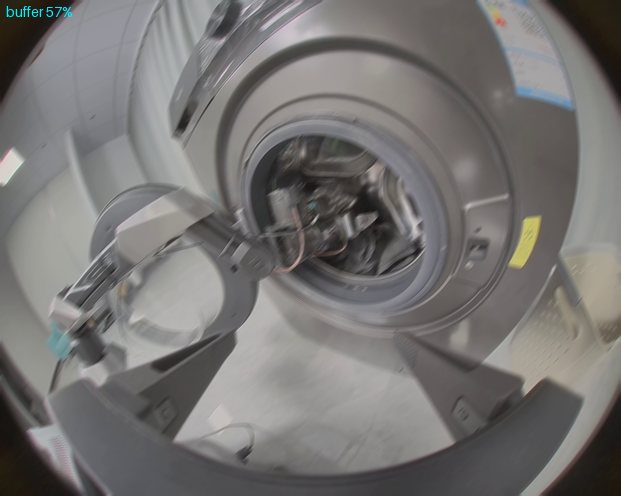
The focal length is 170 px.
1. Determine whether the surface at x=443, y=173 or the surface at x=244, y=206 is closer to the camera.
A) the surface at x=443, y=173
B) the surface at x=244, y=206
A)
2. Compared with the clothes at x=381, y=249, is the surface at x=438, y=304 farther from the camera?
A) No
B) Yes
A)
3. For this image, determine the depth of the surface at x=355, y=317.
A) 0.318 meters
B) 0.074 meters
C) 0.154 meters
A)
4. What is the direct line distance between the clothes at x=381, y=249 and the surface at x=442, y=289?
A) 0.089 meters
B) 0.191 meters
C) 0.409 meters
B)
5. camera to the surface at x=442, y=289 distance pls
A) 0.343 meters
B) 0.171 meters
B)
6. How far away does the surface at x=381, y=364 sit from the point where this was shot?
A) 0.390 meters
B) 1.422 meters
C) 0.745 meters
A)
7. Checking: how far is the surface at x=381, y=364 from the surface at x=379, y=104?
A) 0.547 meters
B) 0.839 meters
A)
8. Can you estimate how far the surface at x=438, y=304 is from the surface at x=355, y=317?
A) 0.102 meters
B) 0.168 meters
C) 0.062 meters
B)
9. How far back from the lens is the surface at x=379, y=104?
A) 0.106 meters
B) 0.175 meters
A)
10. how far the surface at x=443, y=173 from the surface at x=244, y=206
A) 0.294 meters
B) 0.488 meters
A)
